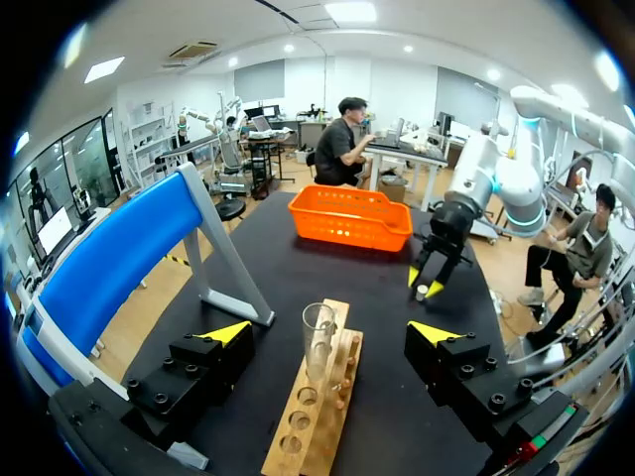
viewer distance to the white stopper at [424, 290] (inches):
14.7
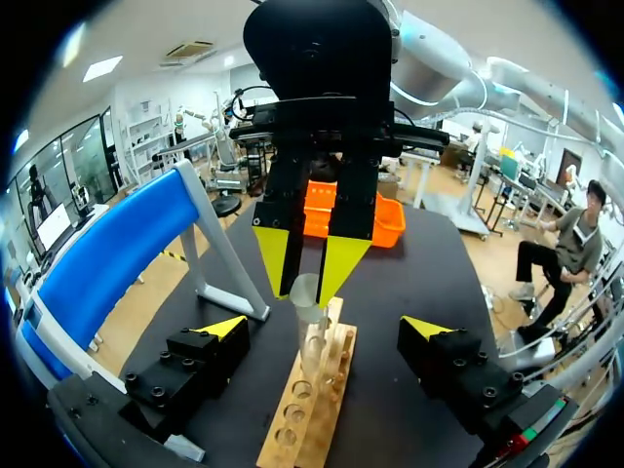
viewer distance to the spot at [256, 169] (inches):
100.7
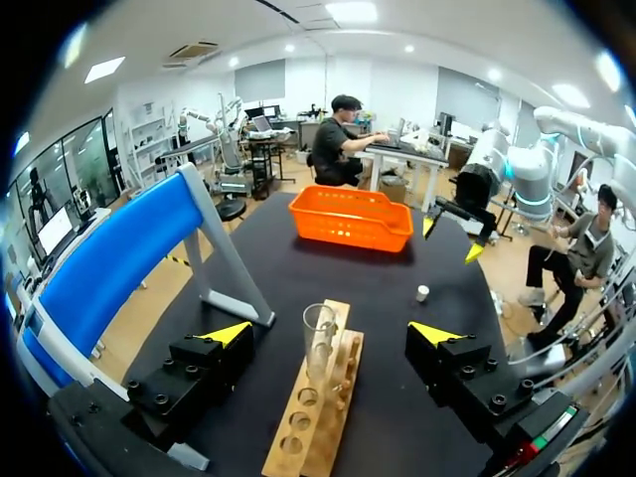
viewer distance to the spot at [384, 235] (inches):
18.3
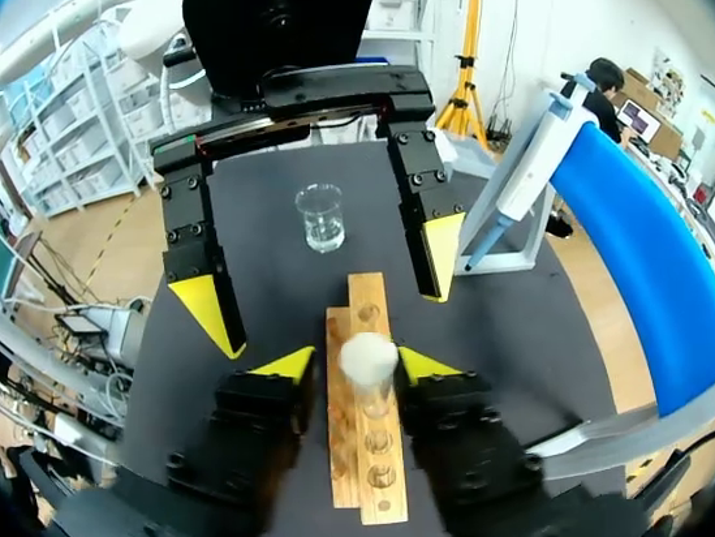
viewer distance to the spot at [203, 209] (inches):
3.9
